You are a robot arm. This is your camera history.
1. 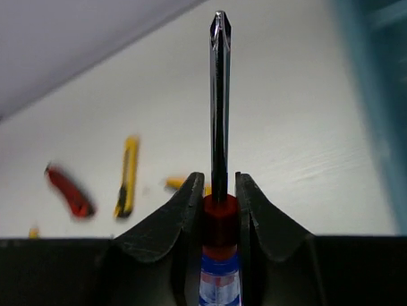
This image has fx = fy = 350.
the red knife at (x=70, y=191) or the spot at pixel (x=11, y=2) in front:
spot at pixel (x=11, y=2)
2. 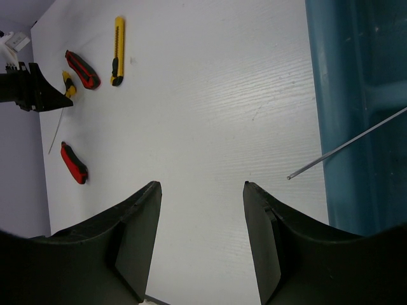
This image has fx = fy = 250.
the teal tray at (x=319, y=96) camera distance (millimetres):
179
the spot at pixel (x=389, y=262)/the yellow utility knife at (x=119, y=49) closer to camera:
spot at pixel (x=389, y=262)
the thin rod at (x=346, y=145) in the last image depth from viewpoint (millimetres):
168
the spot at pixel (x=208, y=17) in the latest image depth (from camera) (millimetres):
346
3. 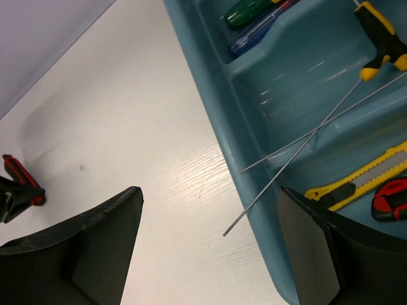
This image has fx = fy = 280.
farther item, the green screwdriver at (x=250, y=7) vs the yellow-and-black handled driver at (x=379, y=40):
green screwdriver
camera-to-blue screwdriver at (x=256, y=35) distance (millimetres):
346
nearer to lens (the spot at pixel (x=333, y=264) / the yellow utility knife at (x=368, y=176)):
spot at pixel (x=333, y=264)
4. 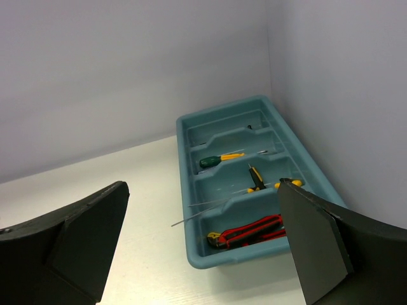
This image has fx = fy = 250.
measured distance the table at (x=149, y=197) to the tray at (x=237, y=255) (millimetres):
353
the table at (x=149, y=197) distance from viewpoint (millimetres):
703
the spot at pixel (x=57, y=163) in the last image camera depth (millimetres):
946
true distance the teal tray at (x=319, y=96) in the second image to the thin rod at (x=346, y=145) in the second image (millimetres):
39
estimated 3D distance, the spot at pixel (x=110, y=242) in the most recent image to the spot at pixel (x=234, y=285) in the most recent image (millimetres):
422
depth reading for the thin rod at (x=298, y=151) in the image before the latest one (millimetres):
261
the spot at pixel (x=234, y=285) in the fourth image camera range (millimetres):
473
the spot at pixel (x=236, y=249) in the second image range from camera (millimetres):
336
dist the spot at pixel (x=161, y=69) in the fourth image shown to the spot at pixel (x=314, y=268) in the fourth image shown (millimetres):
770
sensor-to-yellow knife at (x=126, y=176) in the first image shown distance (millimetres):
555
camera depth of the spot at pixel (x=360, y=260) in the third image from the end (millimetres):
43
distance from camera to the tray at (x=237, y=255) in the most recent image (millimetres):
419
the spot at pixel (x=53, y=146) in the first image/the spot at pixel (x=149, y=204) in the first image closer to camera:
spot at pixel (x=149, y=204) in the first image
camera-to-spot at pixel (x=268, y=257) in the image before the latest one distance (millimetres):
246
